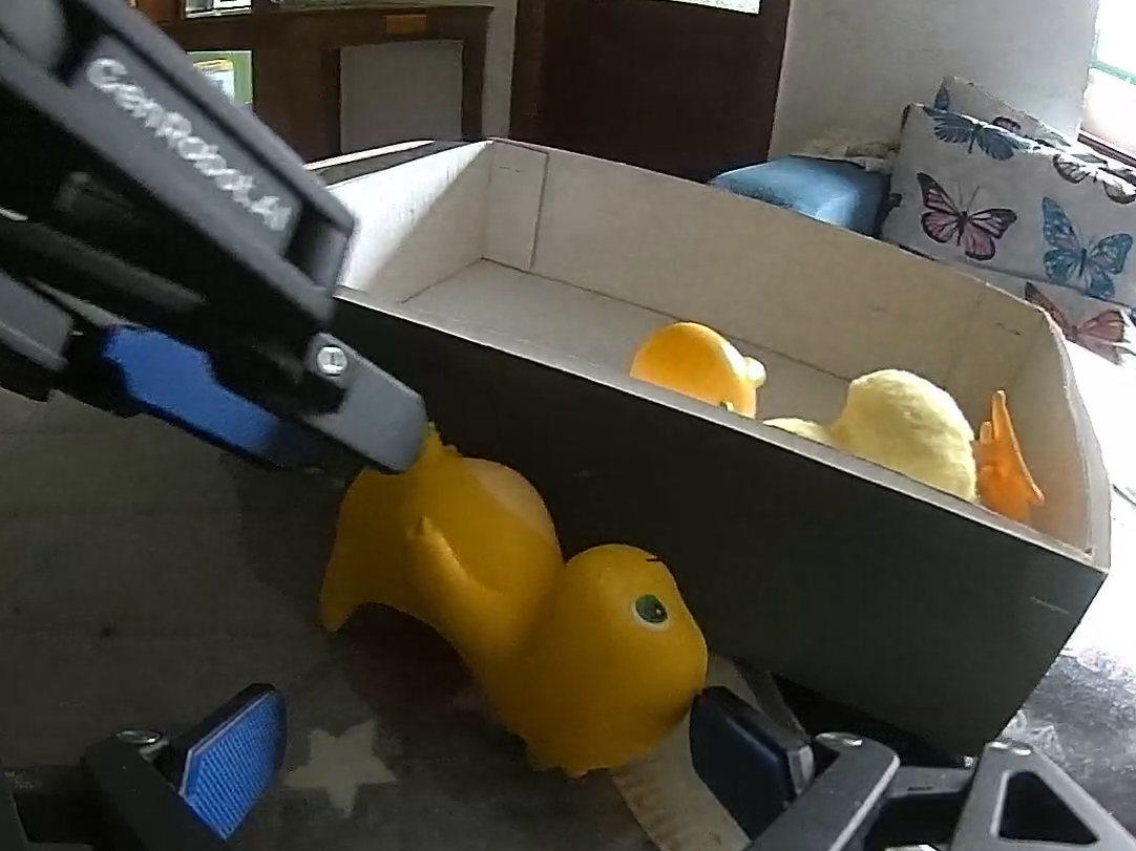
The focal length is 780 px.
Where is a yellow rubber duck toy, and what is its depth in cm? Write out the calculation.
Location: (688, 357)
Endpoints: (643, 342), (762, 384)
Span in the image = √((762 − 643)² + (384 − 342)²) = 126 px
Physical span ≈ 3.5 cm
Depth = focal length × physical span ÷ span in the image = 780 × 3.5 ÷ 126 = 21.7 cm
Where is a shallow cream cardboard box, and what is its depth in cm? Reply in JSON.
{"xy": [507, 281], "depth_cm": 37.5}
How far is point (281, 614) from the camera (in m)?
0.207
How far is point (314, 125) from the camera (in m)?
2.661
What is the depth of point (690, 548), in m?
0.188
